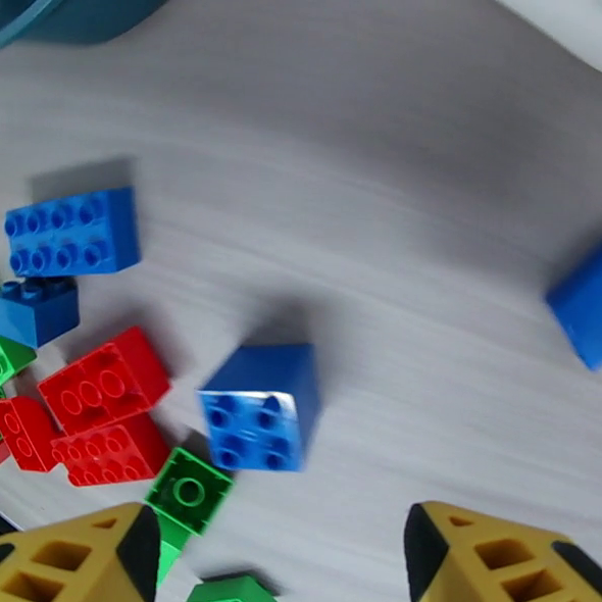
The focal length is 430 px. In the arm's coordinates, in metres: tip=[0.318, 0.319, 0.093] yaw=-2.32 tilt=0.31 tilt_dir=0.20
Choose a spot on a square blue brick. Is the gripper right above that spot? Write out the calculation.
Square blue brick: at (260, 408)
Spot straight below the gripper: (348, 382)
Error right in the picture ≈ -0.022 m
Error up in the picture ≈ 0.009 m (measured parallel to the ground, though from here the point appears below the landing spot)
Picture right, in the arm's axes = (cos(yaw), sin(yaw)) = (cos(-2.32), sin(-2.32)) = (-0.681, -0.732)
Picture up, in the arm's axes = (-sin(yaw), cos(yaw)) = (0.732, -0.681)
Move = error right × picture right + error up × picture up = -0.022 × (-0.681, -0.732) + 0.009 × (0.732, -0.681) = (0.022, 0.010) m
New position = tip + move = (0.318, 0.319) + (0.022, 0.010) = (0.340, 0.329) m
Length of the move = √(0.022² + 0.010²) = 0.024 m
Lined up (within 0.02 m)? 0.024 ≥ 0.02, so no
